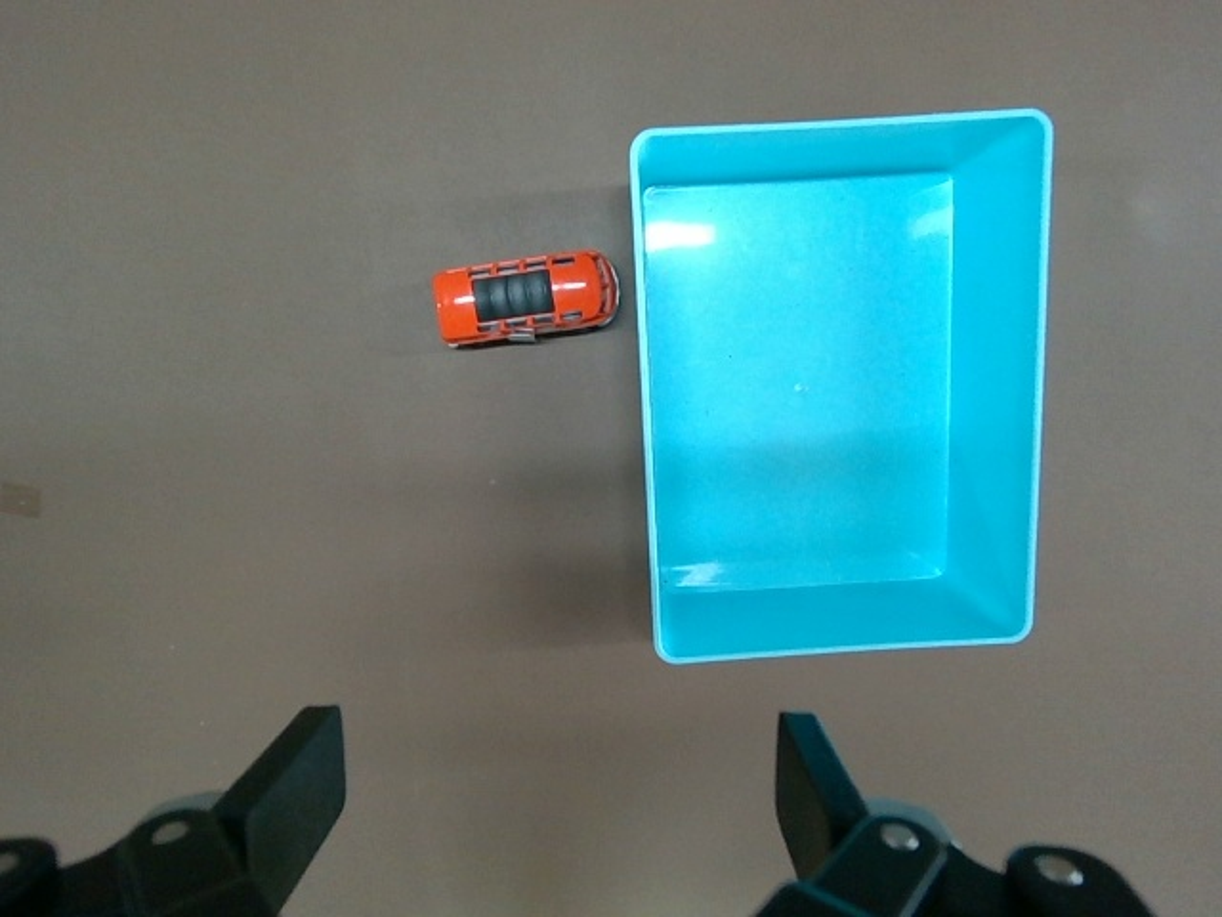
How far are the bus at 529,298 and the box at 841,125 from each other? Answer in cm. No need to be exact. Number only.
21

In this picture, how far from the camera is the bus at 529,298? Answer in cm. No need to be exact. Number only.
47

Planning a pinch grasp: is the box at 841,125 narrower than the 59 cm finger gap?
yep

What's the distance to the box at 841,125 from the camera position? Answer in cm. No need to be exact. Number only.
40

